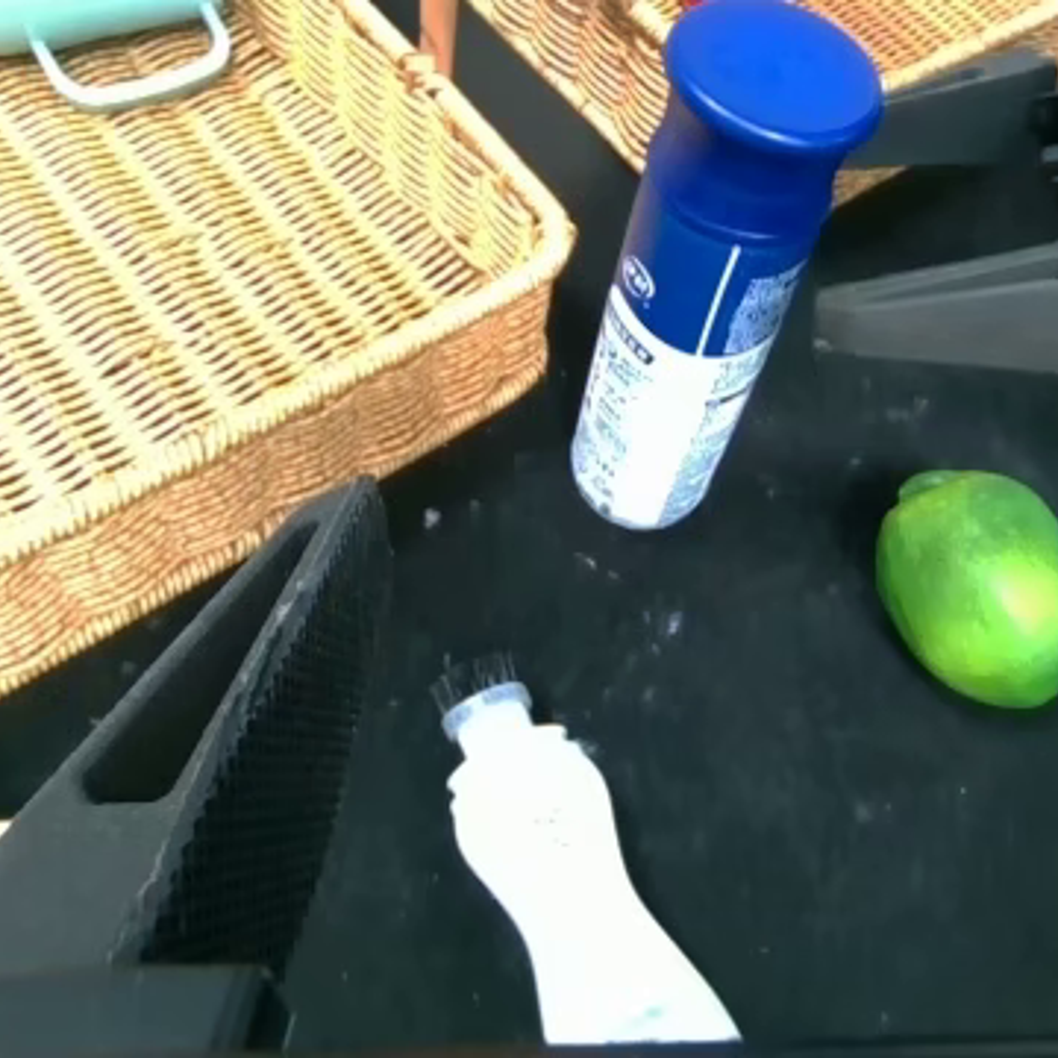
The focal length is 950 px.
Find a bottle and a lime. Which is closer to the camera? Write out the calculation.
Bottle: at (774, 104), depth: about 20.0 cm
Lime: at (983, 583), depth: about 29.4 cm
Comparison: 20.0 < 29.4
Closer: bottle
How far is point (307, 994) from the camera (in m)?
0.253
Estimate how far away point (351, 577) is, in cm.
10.9
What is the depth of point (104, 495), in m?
0.238
